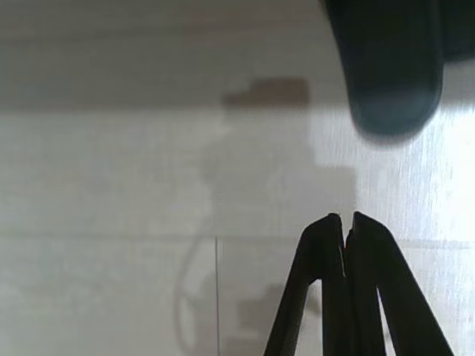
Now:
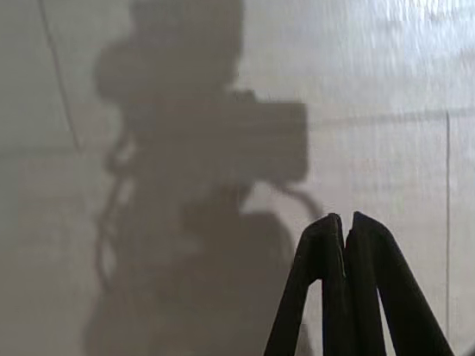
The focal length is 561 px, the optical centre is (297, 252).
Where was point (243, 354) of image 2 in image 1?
out of view
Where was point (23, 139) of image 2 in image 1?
out of view
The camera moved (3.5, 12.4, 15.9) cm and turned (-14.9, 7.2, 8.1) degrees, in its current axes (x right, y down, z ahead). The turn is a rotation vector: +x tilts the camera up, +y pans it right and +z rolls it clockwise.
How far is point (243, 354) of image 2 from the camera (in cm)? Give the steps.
Match in image 1: out of view, so can't triangulate
Estimated depth ≈ 50.5 cm
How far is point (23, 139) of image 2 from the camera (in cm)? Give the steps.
Match in image 1: out of view, so can't triangulate
Estimated depth ≈ 43.5 cm
